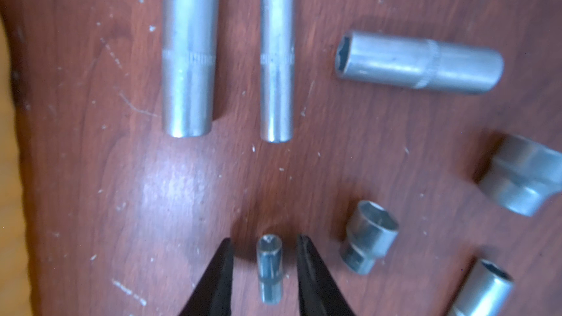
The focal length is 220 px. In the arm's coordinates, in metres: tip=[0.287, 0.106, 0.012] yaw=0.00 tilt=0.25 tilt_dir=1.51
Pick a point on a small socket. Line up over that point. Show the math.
Small socket: pixel (270, 270)
Going straight down, the gripper lands at: (271, 253)
Offset right in the image ≈ 0.000 m
Offset up in the image ≈ -0.004 m
Image right, in the arm's axes = (cos(yaw), sin(yaw)) = (cos(0.00), sin(0.00)) = (1.000, 0.000)
Image up, in the arm's axes = (-sin(yaw), cos(yaw)) = (0.000, 1.000)
Move = offset right × image right + offset up × image up = 0.000 × (1.000, 0.000) + (-0.004) × (0.000, 1.000) = (0.000, -0.004) m
Target = tip + move = (0.287, 0.106) + (0.000, -0.004) = (0.287, 0.102) m
Length of the move = √(0.000² + (-0.004)²) = 0.004 m
Lined up to begin with (within 0.02 m)? 0.004 < 0.02, so yes
